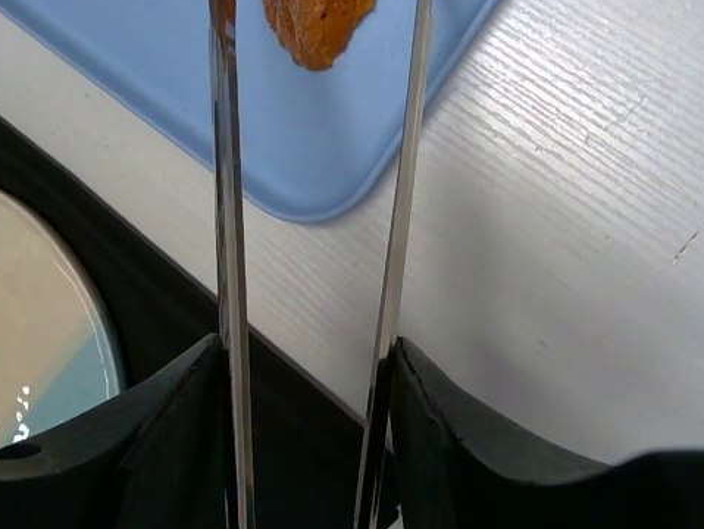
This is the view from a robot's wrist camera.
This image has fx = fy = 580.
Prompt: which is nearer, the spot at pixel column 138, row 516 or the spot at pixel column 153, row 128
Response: The spot at pixel column 138, row 516

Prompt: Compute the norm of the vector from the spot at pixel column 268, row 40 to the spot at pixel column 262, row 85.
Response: 1.8cm

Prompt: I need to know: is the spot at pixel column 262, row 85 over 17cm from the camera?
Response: Yes

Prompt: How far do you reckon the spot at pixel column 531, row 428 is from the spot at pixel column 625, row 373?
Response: 4.2cm

